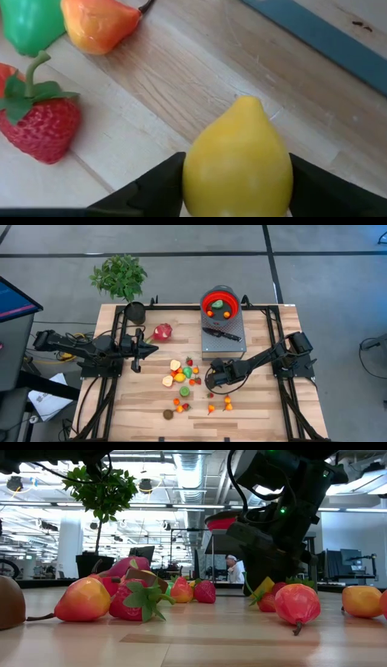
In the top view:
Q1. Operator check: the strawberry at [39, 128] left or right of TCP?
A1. Should be left.

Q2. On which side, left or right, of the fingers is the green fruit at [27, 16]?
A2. The green fruit at [27, 16]? left.

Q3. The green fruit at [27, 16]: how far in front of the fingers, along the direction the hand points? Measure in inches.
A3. 1.5 in.

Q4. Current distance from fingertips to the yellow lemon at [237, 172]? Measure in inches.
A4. Approximately 1.1 in.

